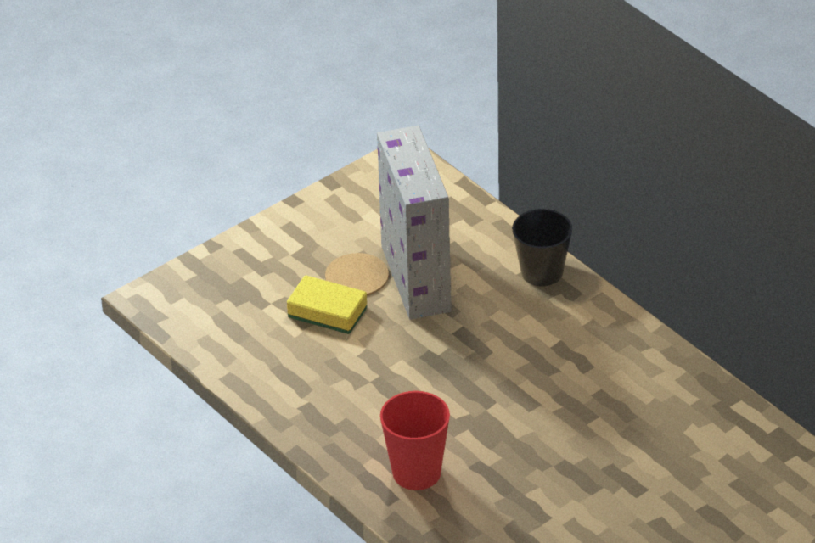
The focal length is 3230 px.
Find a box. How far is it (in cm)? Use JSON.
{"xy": [414, 221], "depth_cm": 420.2}
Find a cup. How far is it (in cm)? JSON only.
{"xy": [542, 245], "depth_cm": 438.4}
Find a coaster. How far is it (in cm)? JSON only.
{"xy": [358, 272], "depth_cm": 438.1}
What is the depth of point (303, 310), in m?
4.301
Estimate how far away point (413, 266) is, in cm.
425.3
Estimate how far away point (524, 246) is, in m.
4.306
